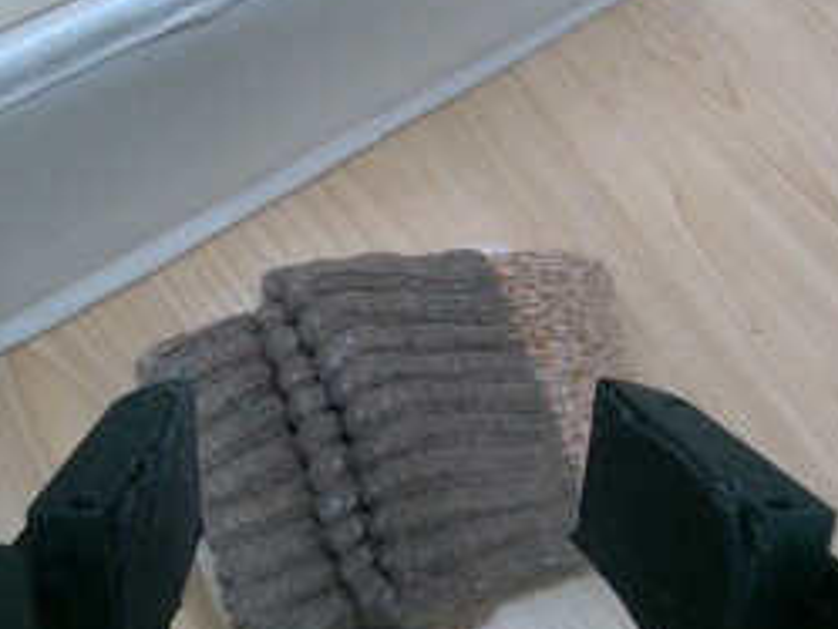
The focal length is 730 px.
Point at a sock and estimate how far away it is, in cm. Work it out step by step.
Pixel: (395, 469)
Edge pixels: (339, 261), (485, 612)
Apparent span = sqrt((485 - 339)^2 + (612 - 261)^2) = 380 px
Physical span ≈ 8.5 cm
Depth = focal length * physical span / apparent span = 730 * 8.5 / 380 = 16.3 cm
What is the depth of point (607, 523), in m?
0.095
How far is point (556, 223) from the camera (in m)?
0.268
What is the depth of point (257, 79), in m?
0.202
